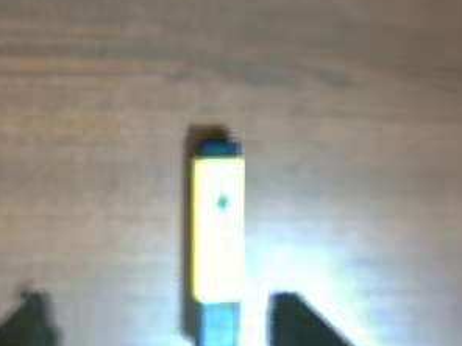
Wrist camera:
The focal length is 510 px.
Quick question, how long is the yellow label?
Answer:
Estimated 0.075 m.
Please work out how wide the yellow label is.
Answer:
The yellow label: about 0.027 m.
